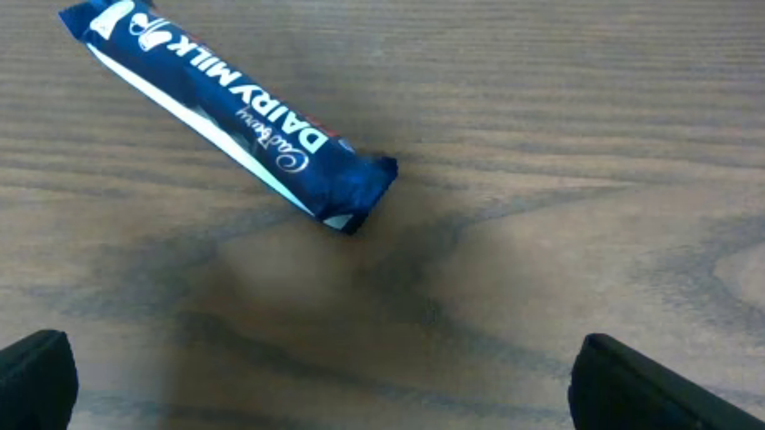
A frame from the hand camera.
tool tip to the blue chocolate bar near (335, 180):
0.10 meters
